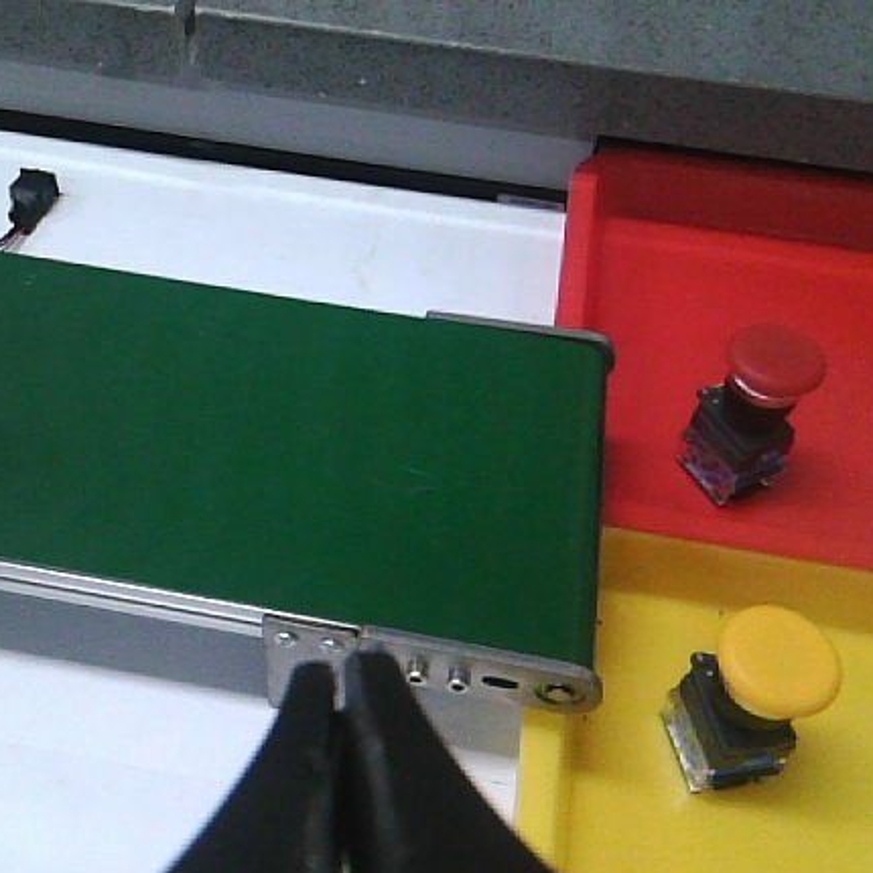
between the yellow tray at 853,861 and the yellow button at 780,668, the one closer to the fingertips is the yellow button.
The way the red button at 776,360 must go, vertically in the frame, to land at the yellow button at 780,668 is down.
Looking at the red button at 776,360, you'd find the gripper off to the left in this shot.
